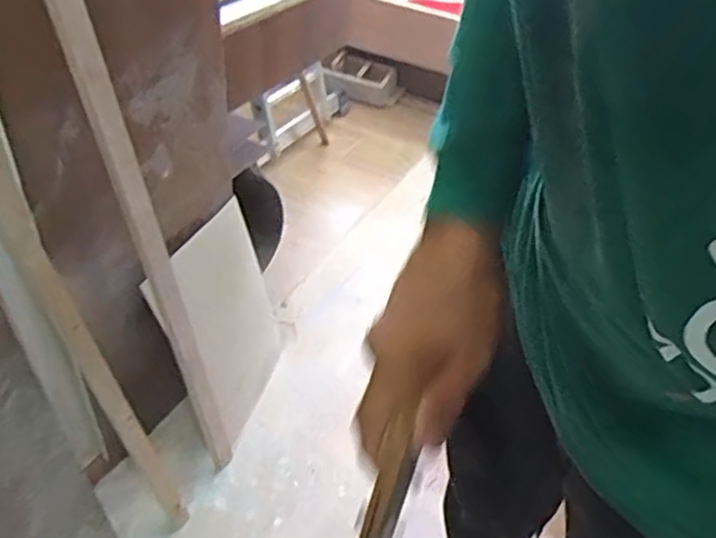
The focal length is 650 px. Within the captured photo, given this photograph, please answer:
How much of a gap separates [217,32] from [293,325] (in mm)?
742

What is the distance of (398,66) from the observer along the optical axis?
2751 mm

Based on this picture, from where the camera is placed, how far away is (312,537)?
48.04 inches

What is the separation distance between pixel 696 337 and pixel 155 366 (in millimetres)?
1207

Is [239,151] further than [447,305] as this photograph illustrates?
Yes

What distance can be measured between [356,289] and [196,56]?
0.838 meters

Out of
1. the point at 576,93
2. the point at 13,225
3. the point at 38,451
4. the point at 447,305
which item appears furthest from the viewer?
the point at 38,451

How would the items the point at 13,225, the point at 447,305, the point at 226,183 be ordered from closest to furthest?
the point at 447,305 → the point at 13,225 → the point at 226,183

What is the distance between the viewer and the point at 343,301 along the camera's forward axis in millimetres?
1740

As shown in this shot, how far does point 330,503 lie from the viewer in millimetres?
1267

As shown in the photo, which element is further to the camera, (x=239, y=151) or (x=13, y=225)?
(x=239, y=151)

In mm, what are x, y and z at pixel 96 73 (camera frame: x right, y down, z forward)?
(-311, -234, 797)

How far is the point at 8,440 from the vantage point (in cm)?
93.6

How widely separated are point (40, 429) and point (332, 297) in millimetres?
891

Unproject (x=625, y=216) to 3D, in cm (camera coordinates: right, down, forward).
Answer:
(12.9, -2.5, 30.7)

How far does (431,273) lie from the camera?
41.4 cm

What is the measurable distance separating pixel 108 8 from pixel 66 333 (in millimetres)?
468

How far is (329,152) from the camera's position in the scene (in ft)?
7.850

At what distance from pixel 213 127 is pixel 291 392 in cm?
61.8

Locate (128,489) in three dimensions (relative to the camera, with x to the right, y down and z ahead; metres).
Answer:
(-0.447, 0.433, 1.291)

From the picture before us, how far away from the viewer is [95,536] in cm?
113.8

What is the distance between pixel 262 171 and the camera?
83.76 inches

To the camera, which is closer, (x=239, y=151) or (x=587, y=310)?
(x=587, y=310)
